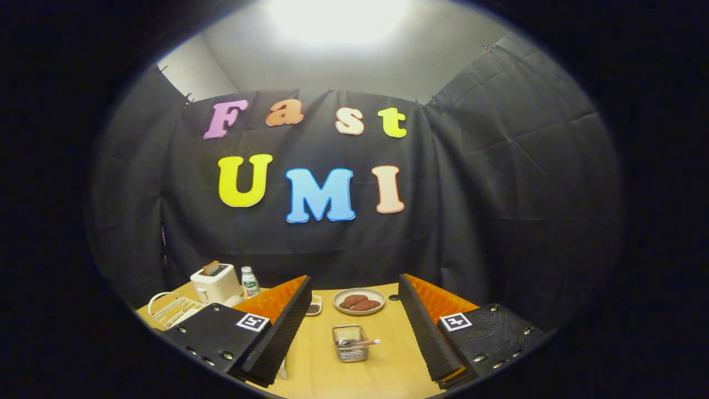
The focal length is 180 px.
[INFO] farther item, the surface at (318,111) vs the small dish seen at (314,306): surface at (318,111)
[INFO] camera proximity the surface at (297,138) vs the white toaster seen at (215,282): white toaster seen at (215,282)
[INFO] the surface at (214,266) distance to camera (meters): 0.49
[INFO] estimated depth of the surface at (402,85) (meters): 1.11
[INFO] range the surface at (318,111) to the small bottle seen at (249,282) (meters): 1.07
